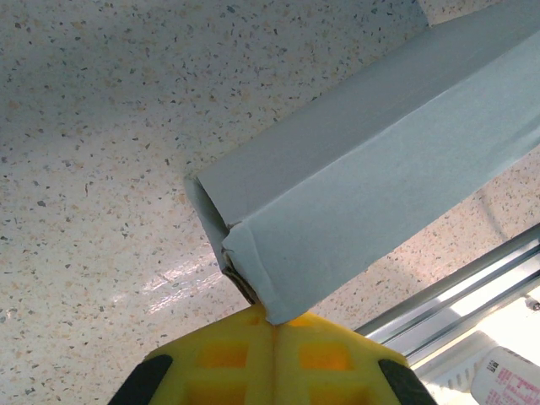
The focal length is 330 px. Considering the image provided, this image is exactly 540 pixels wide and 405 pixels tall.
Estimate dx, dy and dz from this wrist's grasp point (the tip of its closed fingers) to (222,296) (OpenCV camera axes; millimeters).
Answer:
(-35, 33, 139)

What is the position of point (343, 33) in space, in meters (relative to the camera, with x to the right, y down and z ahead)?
(0.049, -0.111, 0.214)

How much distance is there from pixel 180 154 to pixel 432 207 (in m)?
0.151

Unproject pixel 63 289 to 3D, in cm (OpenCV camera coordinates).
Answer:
(-12.6, 5.4, 19.8)

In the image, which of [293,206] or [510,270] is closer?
[293,206]

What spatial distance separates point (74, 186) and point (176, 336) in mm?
120

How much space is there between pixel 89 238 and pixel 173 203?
0.174 ft

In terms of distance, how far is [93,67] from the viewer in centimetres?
17.6

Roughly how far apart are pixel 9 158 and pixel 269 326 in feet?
0.587

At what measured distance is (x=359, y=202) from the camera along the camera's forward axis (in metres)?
0.084

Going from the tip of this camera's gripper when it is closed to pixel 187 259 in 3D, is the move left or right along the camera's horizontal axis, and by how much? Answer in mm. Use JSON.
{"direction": "left", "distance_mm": 56}

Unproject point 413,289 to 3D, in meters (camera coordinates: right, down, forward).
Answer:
(0.126, 0.077, 0.287)

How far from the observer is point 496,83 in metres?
0.095

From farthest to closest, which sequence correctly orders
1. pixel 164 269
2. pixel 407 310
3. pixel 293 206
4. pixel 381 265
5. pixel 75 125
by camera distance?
1. pixel 407 310
2. pixel 381 265
3. pixel 164 269
4. pixel 75 125
5. pixel 293 206

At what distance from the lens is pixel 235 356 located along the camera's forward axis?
71mm

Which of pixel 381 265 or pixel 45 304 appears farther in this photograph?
pixel 381 265

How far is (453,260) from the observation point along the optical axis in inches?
11.54

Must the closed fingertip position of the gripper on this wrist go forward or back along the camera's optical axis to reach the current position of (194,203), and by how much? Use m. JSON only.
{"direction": "forward", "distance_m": 0.104}

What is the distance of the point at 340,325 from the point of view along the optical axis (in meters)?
0.271

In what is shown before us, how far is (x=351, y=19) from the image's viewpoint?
214mm

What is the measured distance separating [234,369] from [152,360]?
0.053ft

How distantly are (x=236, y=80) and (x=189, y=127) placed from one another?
0.041 m

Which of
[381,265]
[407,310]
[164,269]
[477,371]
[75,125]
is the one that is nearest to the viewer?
[75,125]

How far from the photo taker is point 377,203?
0.086 metres

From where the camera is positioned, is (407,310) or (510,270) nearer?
(407,310)

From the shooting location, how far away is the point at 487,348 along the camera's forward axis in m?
0.321

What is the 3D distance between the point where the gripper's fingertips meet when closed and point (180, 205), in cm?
13.3
